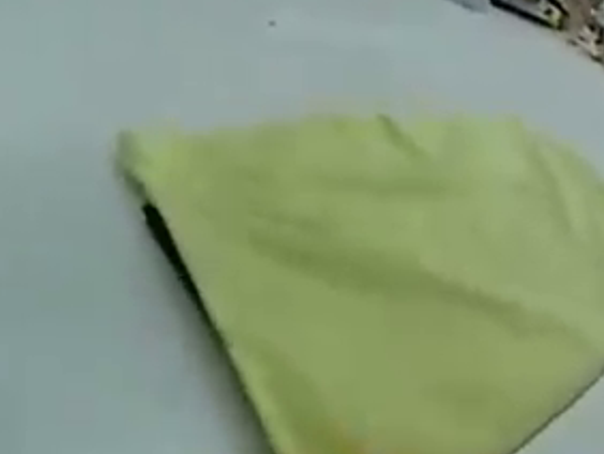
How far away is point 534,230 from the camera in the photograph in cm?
26.6

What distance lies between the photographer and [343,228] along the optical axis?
216mm

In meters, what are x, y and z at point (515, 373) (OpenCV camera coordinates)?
(0.093, 0.062, 0.175)

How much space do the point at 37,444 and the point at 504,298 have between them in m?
0.209

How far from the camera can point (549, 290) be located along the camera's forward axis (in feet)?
0.730

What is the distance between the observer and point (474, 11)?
1.030 m

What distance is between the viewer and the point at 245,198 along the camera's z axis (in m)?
0.215

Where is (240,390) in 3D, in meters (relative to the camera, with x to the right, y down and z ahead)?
(-0.022, 0.056, 0.149)

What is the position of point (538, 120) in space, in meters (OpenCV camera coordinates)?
(0.262, -0.125, 0.453)

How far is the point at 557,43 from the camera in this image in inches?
45.77

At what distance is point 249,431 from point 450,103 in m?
0.359

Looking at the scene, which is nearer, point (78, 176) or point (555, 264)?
point (78, 176)

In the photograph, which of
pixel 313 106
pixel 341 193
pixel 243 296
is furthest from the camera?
pixel 313 106

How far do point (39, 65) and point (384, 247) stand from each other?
0.982 ft

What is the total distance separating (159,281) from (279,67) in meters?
0.251

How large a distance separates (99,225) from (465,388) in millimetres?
171

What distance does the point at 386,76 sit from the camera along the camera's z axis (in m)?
0.416

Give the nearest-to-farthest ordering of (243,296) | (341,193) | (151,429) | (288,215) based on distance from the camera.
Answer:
(151,429) < (243,296) < (288,215) < (341,193)

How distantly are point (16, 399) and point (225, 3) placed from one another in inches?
19.92

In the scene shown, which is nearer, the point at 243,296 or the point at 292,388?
the point at 292,388

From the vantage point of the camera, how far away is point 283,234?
0.658ft

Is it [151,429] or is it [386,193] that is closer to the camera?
[151,429]

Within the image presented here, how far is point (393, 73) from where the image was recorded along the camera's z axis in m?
0.424
